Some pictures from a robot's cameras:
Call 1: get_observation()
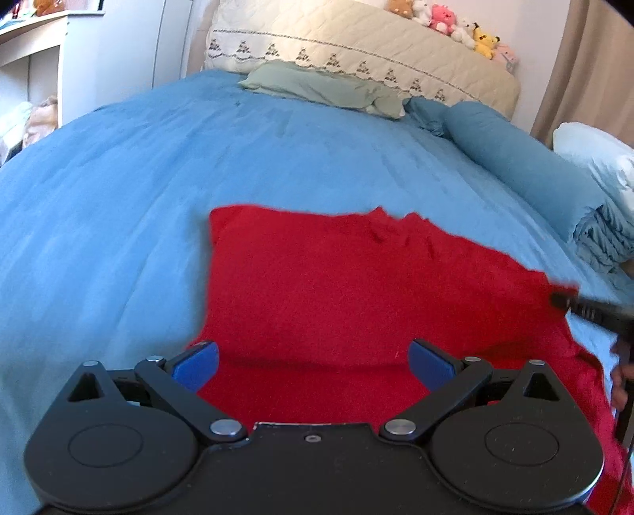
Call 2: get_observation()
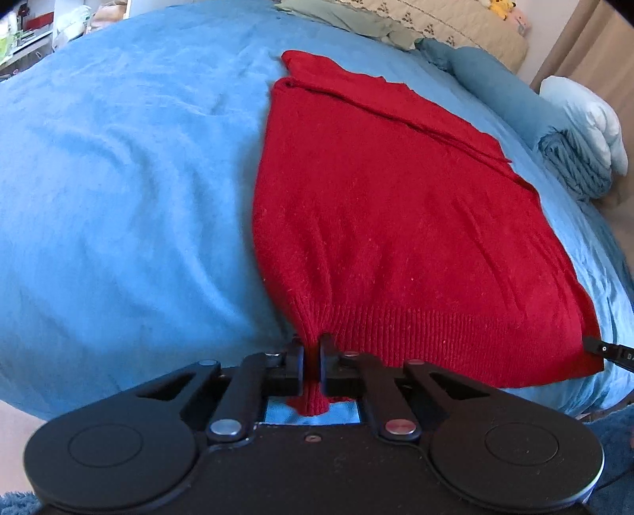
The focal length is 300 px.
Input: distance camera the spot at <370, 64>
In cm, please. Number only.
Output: 58.4
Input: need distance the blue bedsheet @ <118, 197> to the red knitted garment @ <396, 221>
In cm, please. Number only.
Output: 19.4
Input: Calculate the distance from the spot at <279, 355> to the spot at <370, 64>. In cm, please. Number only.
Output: 75.0
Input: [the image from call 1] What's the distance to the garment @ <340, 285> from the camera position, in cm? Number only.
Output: 24.5
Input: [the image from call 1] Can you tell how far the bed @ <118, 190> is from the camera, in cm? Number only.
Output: 28.2
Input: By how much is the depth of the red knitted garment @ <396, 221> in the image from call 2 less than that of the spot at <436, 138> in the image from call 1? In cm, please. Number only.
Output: 80.7
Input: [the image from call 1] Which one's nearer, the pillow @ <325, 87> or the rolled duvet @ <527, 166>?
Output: rolled duvet
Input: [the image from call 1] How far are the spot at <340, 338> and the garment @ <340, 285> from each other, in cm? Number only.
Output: 5.4
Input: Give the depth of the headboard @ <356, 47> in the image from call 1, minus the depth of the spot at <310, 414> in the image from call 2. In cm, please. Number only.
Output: 105.1
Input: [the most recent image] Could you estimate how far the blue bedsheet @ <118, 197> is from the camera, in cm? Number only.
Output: 14.6
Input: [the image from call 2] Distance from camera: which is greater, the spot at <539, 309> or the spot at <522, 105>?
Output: spot at <522, 105>
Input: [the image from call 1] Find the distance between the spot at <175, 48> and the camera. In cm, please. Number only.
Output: 106.7
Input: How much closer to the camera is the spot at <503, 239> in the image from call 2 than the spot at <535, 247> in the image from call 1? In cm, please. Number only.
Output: 18.8
